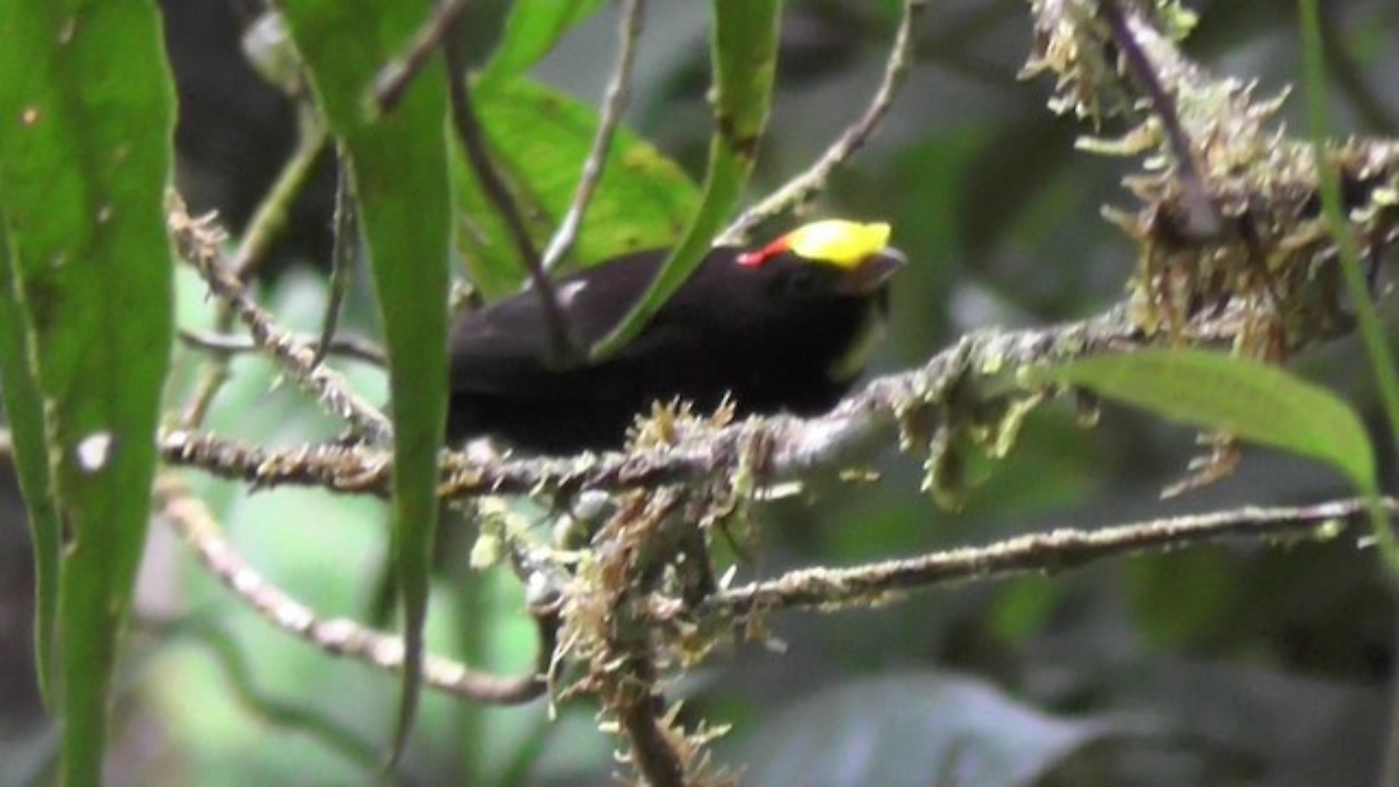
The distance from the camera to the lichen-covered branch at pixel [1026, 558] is 54 cm.
